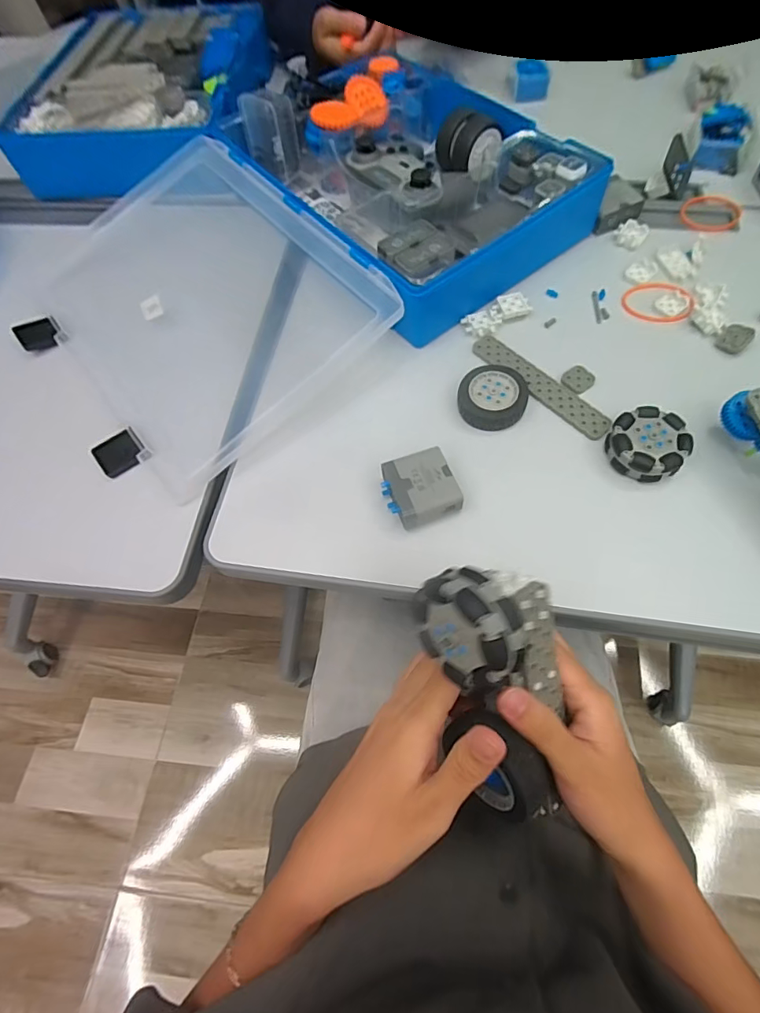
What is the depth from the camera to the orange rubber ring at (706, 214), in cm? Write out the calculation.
Edges: (677, 213), (742, 213)
Real size across the view ≈ 7.1 cm
Size in pixels = 742 − 677 = 65 px
Focal length ≈ 460 px
Depth = focal length × real size / size in pixels = 460 × 7.1 / 65 = 50.2 cm
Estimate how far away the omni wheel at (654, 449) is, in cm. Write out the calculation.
Edges: (603, 444), (693, 444)
Real size across the view ≈ 7.4 cm
Size in pixels = 693 − 603 = 90 px
Depth = focal length × real size / size in pixels = 460 × 7.4 / 90 = 37.8 cm
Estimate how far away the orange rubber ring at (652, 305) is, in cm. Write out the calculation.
Edges: (620, 300), (694, 305)
Real size across the view ≈ 7.5 cm
Size in pixels = √((694 − 620)² + (305 − 300)²) = 74 px
Depth = focal length × real size / size in pixels = 460 × 7.5 / 74 = 46.6 cm
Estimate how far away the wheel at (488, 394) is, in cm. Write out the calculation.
Edges: (457, 397), (528, 397)
Real size across the view ≈ 6.4 cm
Size in pixels = 528 − 457 = 71 px
Depth = focal length × real size / size in pixels = 460 × 6.4 / 71 = 41.5 cm
